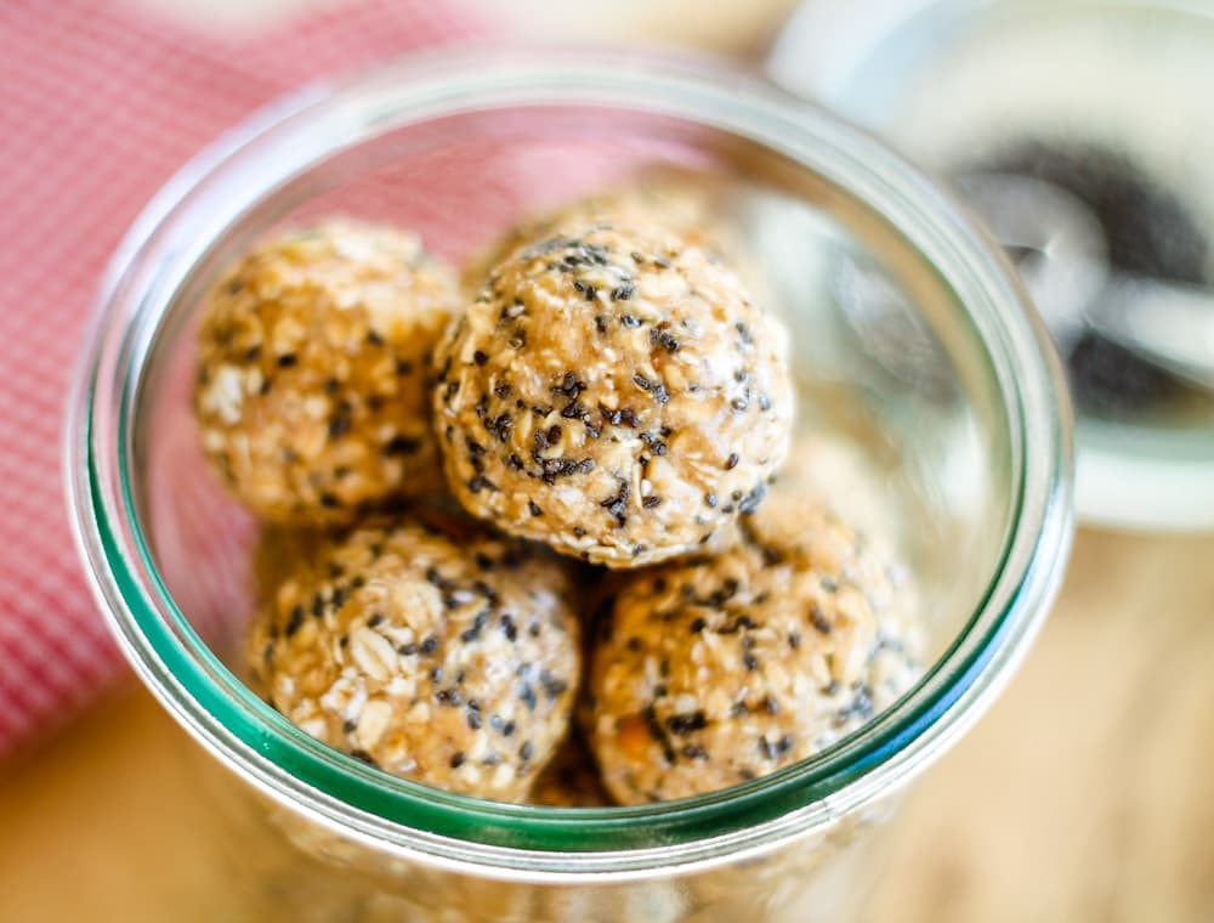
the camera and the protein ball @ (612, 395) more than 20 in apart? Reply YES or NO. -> NO
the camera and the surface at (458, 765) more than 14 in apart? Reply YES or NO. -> NO
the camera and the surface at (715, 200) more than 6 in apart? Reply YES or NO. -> YES
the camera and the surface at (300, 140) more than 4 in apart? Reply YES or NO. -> YES
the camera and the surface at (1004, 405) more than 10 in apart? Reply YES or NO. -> NO
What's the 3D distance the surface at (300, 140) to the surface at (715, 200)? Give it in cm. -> Around 6.0 cm
